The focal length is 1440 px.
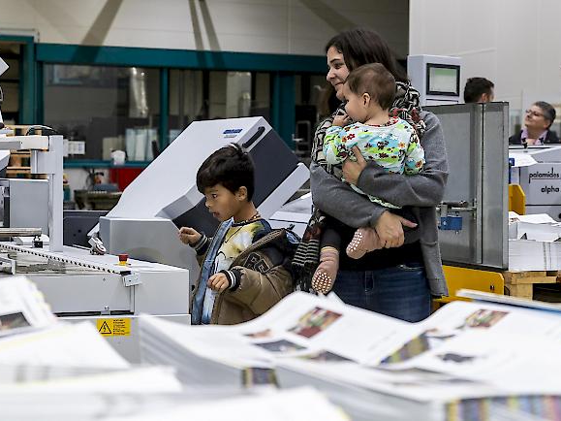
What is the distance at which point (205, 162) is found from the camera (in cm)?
449

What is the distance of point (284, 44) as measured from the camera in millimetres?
18634

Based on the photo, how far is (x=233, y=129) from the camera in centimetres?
558

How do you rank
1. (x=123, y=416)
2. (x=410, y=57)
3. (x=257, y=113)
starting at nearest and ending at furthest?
(x=123, y=416)
(x=410, y=57)
(x=257, y=113)

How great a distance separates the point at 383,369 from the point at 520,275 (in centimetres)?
415

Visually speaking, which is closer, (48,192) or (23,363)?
(23,363)

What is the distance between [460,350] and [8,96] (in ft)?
53.5

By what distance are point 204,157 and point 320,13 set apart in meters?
13.5

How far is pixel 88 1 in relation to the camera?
56.7 feet

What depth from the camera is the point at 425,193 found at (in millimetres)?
3448

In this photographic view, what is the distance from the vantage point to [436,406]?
1118 mm

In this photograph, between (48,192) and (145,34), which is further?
(145,34)

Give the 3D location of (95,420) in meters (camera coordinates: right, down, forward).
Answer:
(-0.13, 0.15, 1.01)

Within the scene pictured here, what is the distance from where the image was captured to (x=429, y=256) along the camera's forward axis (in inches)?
134

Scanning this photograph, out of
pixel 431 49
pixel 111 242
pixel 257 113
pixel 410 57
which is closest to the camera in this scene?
pixel 111 242

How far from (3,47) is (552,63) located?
738 cm

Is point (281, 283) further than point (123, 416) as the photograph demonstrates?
Yes

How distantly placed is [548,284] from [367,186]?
272 cm

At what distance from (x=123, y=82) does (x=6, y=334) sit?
16.2 metres

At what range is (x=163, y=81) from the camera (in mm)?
17754

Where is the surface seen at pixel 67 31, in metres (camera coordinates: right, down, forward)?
(-2.53, -2.12, 17.05)

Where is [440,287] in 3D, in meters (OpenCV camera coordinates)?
(0.38, 0.18, 3.39)

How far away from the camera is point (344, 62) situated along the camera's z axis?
11.8 ft
